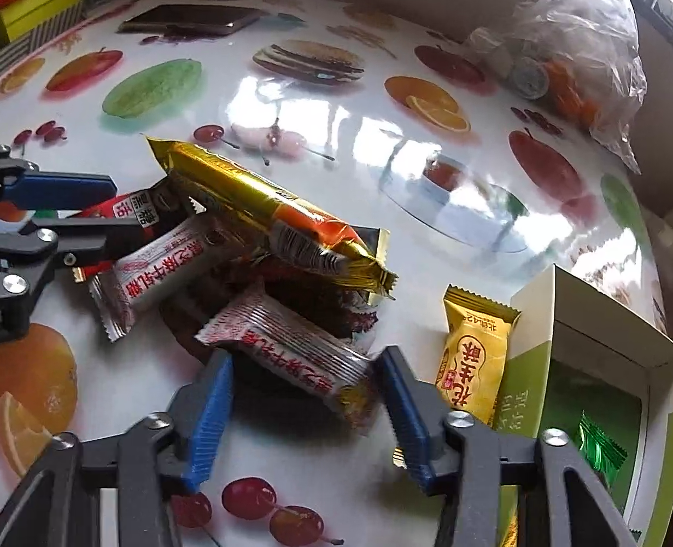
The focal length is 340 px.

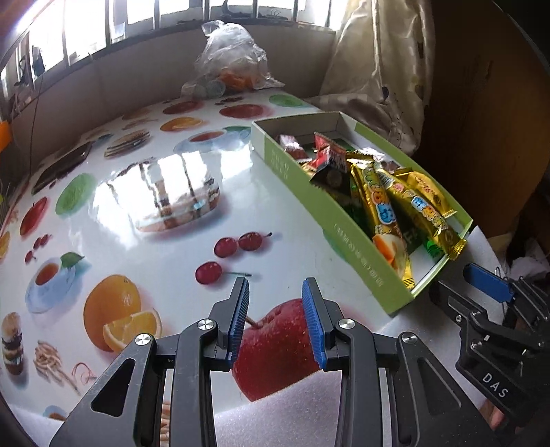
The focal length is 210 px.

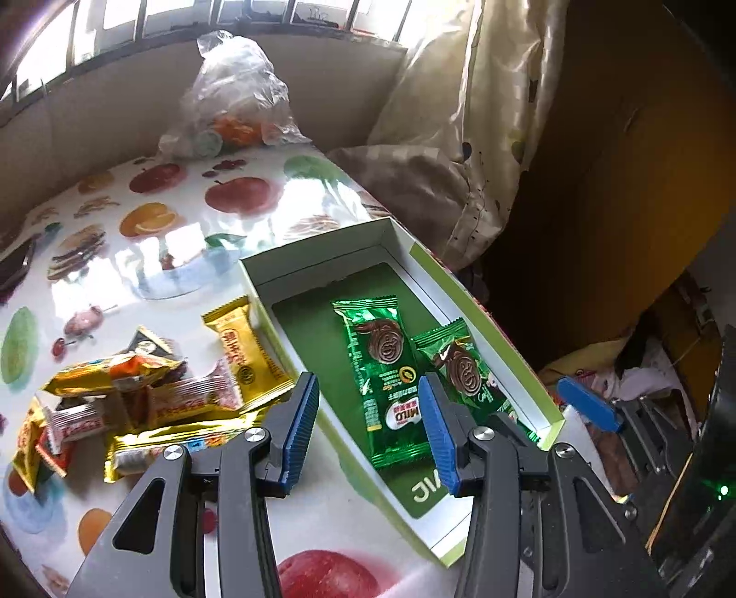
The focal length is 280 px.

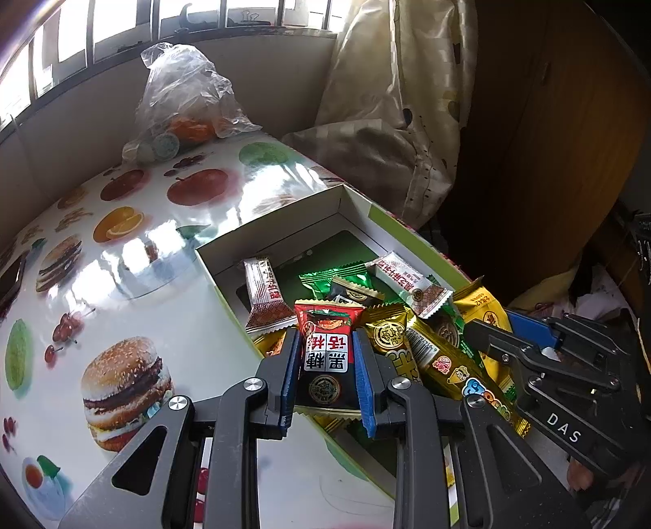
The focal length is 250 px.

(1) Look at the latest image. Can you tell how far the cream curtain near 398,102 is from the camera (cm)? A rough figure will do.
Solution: 44 cm
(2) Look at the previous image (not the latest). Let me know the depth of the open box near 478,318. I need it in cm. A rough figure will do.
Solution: 22 cm
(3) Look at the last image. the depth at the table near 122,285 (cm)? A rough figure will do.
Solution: 17 cm
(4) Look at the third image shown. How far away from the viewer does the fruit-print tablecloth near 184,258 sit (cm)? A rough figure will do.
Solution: 22 cm
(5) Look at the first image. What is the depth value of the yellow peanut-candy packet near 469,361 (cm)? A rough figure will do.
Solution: 12 cm
